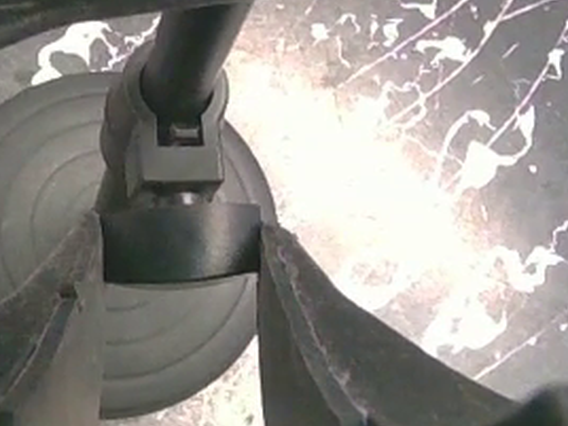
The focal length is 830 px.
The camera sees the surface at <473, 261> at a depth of 0.319 meters.
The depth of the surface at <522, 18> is 0.351 meters.
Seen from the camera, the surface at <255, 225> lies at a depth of 0.146 meters.
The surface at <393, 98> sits 0.324 meters from the camera.
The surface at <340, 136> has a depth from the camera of 0.314 meters.
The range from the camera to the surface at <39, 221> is 0.273 meters.
